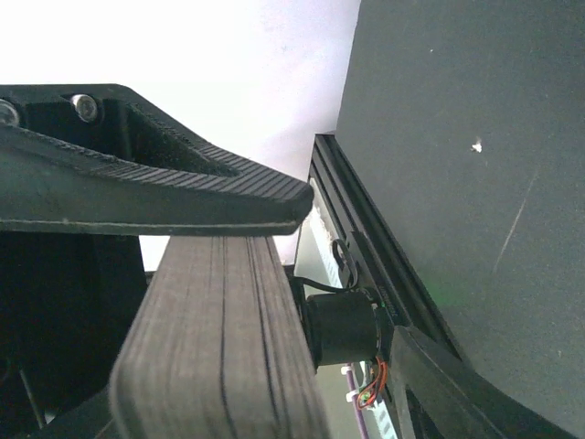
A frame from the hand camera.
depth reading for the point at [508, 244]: 189 mm
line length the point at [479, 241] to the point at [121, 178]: 207 mm
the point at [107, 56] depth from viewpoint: 431 mm
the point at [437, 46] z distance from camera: 247 mm
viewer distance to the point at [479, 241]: 211 mm
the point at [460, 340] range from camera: 229 mm
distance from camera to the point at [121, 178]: 60 mm
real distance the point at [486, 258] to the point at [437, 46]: 149 mm
